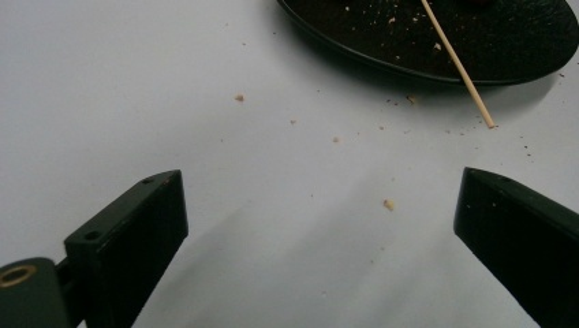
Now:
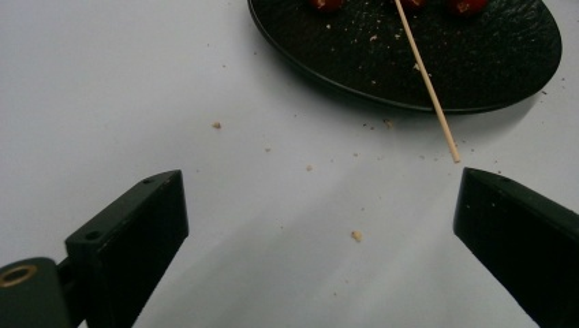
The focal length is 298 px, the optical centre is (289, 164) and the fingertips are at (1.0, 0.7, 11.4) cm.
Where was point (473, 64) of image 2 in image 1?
[492, 45]
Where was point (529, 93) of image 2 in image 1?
[553, 68]
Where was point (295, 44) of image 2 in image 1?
[317, 21]
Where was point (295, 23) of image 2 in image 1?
[315, 3]
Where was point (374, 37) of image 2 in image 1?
[393, 19]
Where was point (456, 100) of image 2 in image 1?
[482, 74]
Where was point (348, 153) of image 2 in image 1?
[375, 127]
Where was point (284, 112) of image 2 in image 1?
[307, 87]
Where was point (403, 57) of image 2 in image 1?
[423, 37]
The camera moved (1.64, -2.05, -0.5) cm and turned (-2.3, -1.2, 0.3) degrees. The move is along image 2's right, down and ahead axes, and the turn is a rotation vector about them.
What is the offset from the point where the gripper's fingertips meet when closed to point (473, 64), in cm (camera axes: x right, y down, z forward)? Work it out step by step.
In image 1: (492, 45)
Lens distortion: small
With the camera's turn undone = (492, 45) rotated by (2.3, 1.2, -0.3) degrees = (504, 28)
Parallax in y = 28 − 64 = -36 px
Pixels from centre = 28 − 164 = -136 px
Depth = (focal length × move down − pixels from centre × move ahead) ÷ parallax = (298 × (-2.05) − (-136) × (-0.5)) ÷ (-36) = (-610.9 − 68) ÷ (-36) = -678.9 ÷ (-36) = 18.9 cm
Right of the camera = (x − centre x) × depth ÷ focal length = (473 − 289) × 18.9 ÷ 298 = 11.7 cm
Down from the camera = (y − centre y) × depth ÷ focal length = (64 − 164) × 18.9 ÷ 298 = -6.3 cm
Offset = (right, down, depth) − fingertips = (11.7, -6.3, 18.9) − (1.0, 0.7, 11.4) = (10.7, -7.0, 7.5) cm
Would the fingertips close on that exact spot? no
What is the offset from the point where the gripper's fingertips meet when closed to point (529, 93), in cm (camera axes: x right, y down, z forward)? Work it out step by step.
In image 1: (553, 68)
Lens distortion: small
With the camera's turn undone = (553, 68) rotated by (2.3, 1.2, -0.3) degrees = (568, 51)
Parallax in y = 51 − 93 = -42 px
Pixels from centre = 51 − 164 = -113 px
Depth = (focal length × move down − pixels from centre × move ahead) ÷ parallax = (298 × (-2.05) − (-113) × (-0.5)) ÷ (-42) = (-610.9 − 56.5) ÷ (-42) = -667.4 ÷ (-42) = 15.9 cm
Right of the camera = (x − centre x) × depth ÷ focal length = (529 − 289) × 15.9 ÷ 298 = 12.8 cm
Down from the camera = (y − centre y) × depth ÷ focal length = (93 − 164) × 15.9 ÷ 298 = -3.8 cm
Offset = (right, down, depth) − fingertips = (12.8, -3.8, 15.9) − (1.0, 0.7, 11.4) = (11.8, -4.5, 4.5) cm
Would the fingertips close on that exact spot? no
